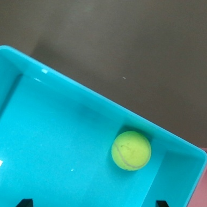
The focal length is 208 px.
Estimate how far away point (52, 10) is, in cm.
33.9
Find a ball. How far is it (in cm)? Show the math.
Position in the image: (130, 149)
Edge pixels: (111, 151), (151, 151)
Span in pixels = 151 - 111 = 40 px
True span ~ 6.4 cm
Distance from the camera = focal length * true span / span in pixels = 208 * 6.4 / 40 = 33.3 cm
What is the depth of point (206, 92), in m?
0.42
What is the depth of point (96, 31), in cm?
35.9
